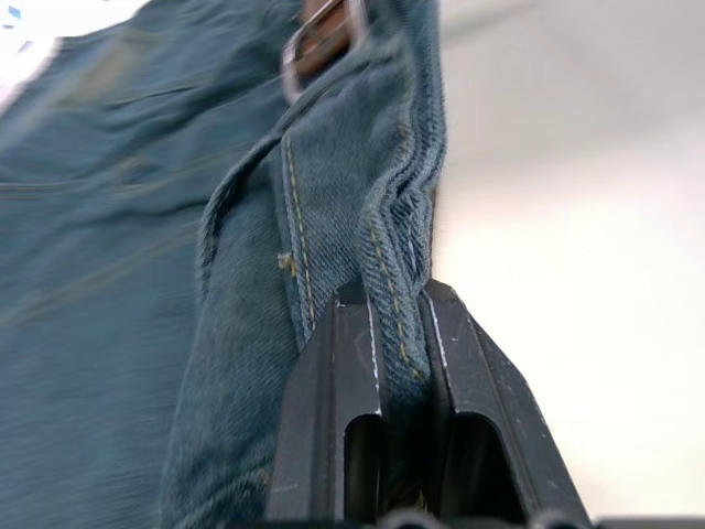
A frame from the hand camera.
**Question:** Compute the depth of the spot at pixel <348, 327> in camera coordinates.
Options: 235mm | 104mm | 156mm | 69mm
**Answer:** 69mm

**Question:** Tell me the distance between the camera and the spot at pixel <390, 132>.
Options: 441mm | 223mm | 875mm | 112mm
**Answer:** 112mm

**Question:** Find the distance between the spot at pixel <487, 424> and the camera.
Options: 200mm | 31mm | 108mm | 58mm
**Answer:** 58mm

